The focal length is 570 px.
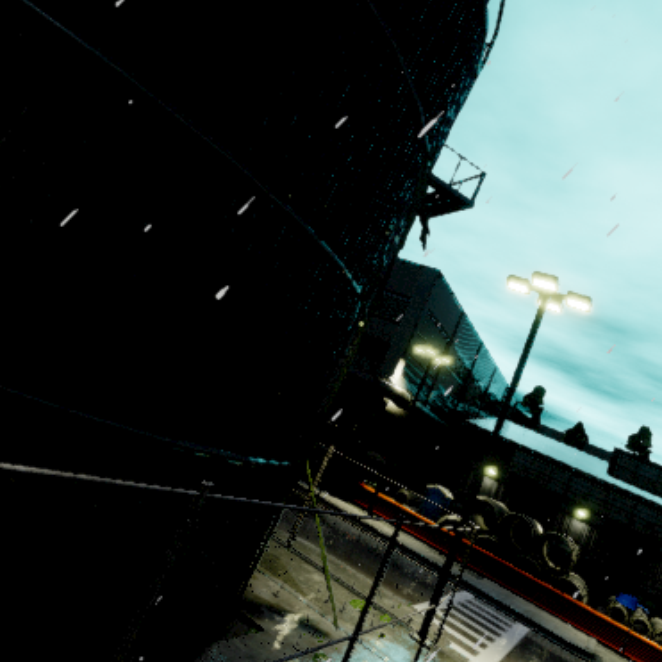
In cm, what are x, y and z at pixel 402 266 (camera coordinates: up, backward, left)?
(447, -3812, -490)

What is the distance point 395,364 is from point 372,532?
10329mm

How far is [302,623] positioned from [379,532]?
1736cm

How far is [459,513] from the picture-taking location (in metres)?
41.3

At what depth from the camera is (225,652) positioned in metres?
9.77

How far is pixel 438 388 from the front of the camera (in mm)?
44546

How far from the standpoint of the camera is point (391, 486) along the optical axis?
42.1m

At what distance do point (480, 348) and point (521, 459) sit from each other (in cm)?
1218

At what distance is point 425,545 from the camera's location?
110 ft

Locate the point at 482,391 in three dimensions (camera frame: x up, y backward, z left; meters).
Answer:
(-5.58, -56.91, -14.96)

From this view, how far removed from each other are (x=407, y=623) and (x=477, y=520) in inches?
926

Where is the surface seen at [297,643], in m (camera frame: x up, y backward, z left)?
(-5.40, -11.12, 0.56)

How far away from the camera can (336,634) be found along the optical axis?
507 inches

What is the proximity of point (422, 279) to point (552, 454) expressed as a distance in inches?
629

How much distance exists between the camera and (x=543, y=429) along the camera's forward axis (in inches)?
3161

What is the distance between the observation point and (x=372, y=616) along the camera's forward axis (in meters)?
15.9

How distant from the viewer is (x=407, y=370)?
125ft

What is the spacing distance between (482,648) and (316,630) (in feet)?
28.0
